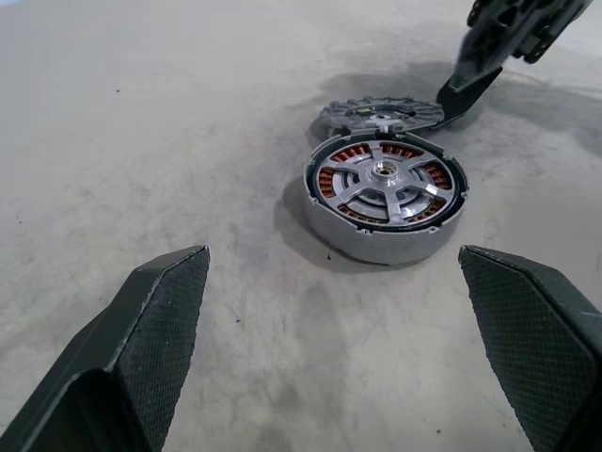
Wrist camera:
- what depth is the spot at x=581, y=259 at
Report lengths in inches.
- 7.6 in, roughly.
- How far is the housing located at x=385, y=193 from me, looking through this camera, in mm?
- 200 mm.
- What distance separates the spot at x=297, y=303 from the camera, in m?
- Close to 0.183 m.
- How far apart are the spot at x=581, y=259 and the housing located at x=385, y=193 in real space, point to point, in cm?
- Around 10.9 cm, point to point.
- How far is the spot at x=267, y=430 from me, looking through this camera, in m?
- About 0.143 m from the camera.
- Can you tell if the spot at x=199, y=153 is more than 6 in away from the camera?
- Yes
